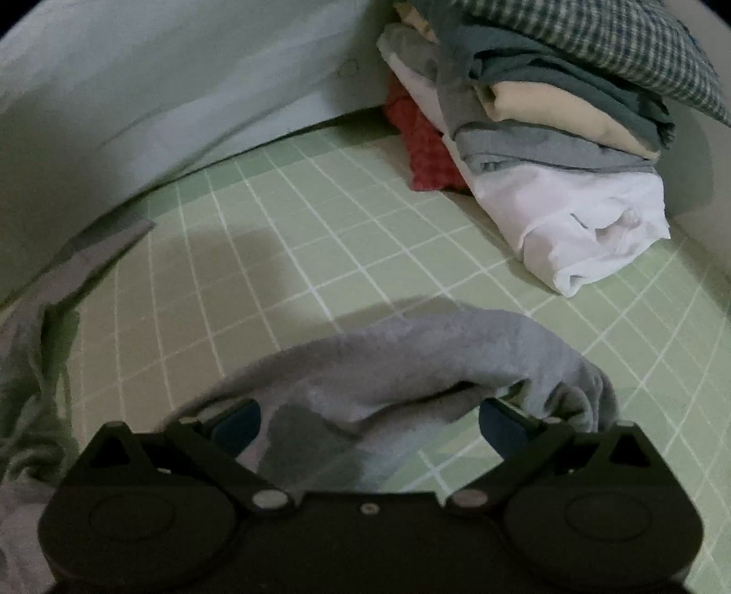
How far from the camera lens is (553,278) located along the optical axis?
20.7 cm

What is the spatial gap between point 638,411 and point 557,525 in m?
0.19

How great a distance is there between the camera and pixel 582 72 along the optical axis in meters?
0.15

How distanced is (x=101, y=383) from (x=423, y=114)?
1.196 ft

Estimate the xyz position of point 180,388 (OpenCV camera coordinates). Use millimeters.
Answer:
(-115, 40, 178)

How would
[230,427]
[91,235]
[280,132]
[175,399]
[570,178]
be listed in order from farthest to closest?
[280,132]
[91,235]
[570,178]
[175,399]
[230,427]

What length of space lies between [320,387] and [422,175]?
0.23 meters

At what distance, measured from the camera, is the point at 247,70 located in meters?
0.25

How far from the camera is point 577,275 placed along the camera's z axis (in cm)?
20.9

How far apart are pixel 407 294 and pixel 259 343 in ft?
0.33

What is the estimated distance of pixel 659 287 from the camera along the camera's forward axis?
228mm

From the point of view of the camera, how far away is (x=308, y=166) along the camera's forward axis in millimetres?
328

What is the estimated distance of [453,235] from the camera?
25.8cm

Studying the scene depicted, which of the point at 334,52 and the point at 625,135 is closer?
the point at 625,135

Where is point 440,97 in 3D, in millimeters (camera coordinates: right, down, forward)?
(58, -189, 236)

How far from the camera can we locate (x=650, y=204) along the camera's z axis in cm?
22.9

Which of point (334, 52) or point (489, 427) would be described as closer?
point (489, 427)

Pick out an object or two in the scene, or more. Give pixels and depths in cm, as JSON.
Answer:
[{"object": "mat", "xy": [319, 238], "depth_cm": 25.7}, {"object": "grey sleeve", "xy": [411, 365], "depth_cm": 14.7}]
